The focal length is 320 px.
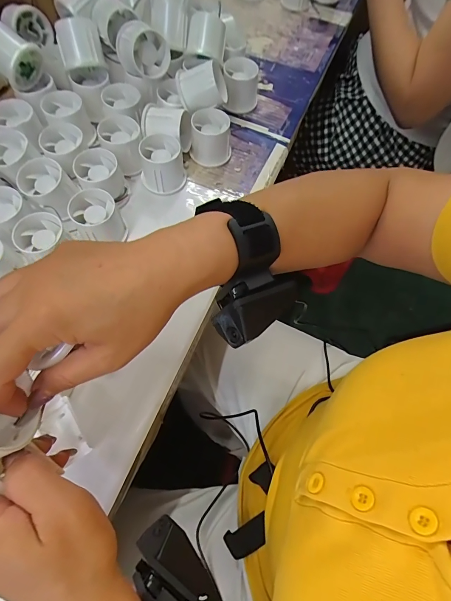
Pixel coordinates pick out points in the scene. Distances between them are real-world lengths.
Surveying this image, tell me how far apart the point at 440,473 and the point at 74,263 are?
22.1 centimetres

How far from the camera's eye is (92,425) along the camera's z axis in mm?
302

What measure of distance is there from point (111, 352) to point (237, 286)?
0.301ft

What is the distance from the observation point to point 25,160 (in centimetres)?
38.6

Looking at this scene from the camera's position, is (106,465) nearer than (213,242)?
No

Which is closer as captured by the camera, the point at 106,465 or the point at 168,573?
the point at 168,573

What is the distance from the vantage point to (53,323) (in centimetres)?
16.3

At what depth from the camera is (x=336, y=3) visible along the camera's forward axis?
0.654 m

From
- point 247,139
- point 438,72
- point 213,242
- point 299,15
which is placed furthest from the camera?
point 299,15

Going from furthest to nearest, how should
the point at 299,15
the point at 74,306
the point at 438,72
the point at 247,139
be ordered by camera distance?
the point at 299,15 → the point at 438,72 → the point at 247,139 → the point at 74,306

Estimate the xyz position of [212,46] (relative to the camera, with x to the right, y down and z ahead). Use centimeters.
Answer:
(-1.8, -34.2, 43.6)

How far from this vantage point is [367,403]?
0.673 feet

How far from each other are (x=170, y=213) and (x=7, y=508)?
0.328 metres

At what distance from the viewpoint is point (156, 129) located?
0.416 meters

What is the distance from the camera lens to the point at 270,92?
0.517 m

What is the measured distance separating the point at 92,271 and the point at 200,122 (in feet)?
1.119

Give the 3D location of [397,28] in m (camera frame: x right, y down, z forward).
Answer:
(0.275, -0.437, 0.519)

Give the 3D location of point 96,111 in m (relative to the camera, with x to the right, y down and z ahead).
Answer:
(-0.181, -0.264, 0.453)

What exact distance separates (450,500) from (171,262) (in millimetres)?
182

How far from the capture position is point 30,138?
40.5 centimetres

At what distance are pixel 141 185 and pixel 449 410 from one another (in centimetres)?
39.9

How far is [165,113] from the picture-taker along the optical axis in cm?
41.0

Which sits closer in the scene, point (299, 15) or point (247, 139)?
point (247, 139)
